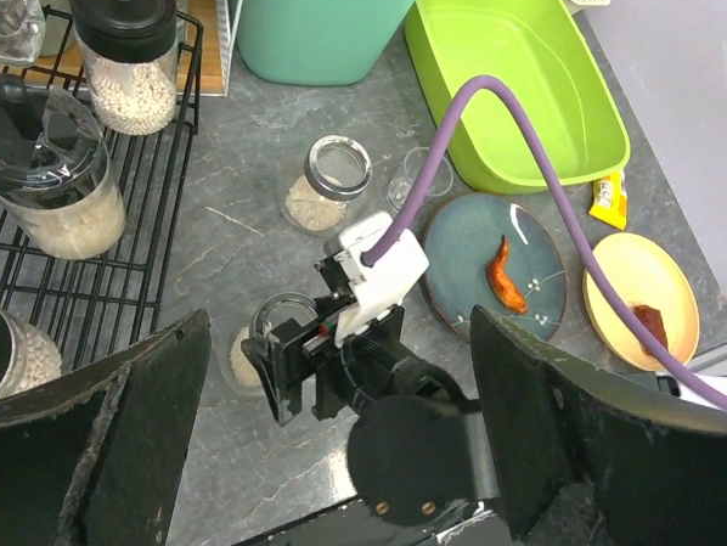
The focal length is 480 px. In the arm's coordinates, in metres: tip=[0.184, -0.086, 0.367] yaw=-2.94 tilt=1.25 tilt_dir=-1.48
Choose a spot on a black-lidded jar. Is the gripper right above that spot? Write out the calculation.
Black-lidded jar: pixel (123, 5)
Going straight down, the gripper lands at: (232, 399)
Error right in the image ≈ -0.104 m
Error up in the image ≈ 0.209 m
Image right, in the arm's axes = (cos(yaw), sin(yaw)) = (cos(-2.94), sin(-2.94)) = (-0.980, -0.200)
Image up, in the arm's axes = (-sin(yaw), cos(yaw)) = (0.200, -0.980)
Move = error right * image right + error up * image up = -0.104 * (-0.980, -0.200) + 0.209 * (0.200, -0.980) = (0.144, -0.184) m
New position = tip + move = (0.184, -0.086) + (0.144, -0.184) = (0.328, -0.270) m
Distance to move = sqrt(0.144^2 + (-0.184)^2) = 0.234 m
Lined up (within 0.02 m)? 0.234 >= 0.02, so no
